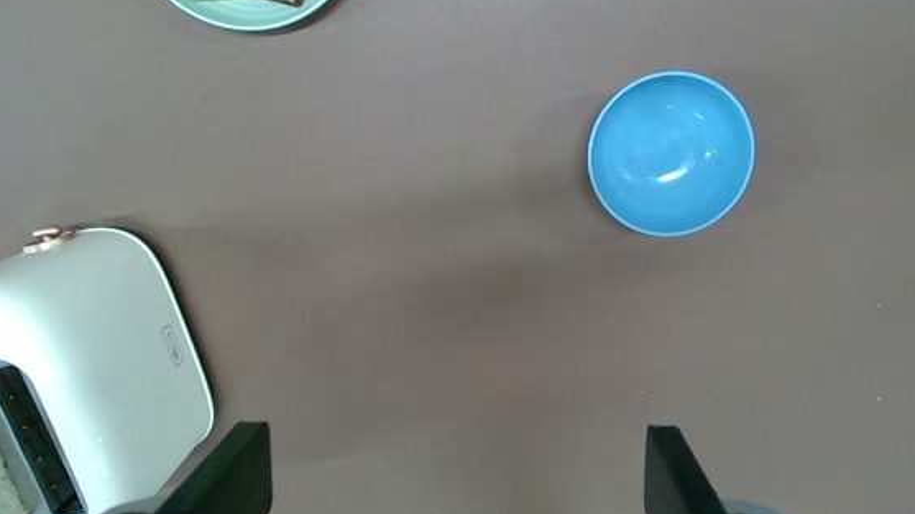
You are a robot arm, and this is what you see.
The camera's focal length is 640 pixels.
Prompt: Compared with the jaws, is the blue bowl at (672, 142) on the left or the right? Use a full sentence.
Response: To reach the blue bowl at (672, 142), the hand has to go right.

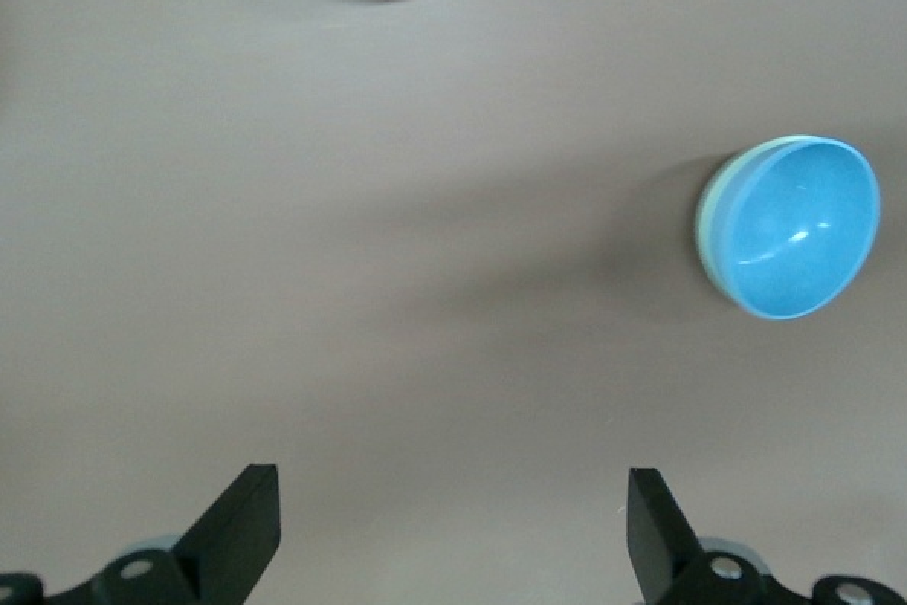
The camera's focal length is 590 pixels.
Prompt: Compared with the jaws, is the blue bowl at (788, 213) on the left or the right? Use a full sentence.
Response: To reach the blue bowl at (788, 213), the hand has to go right.

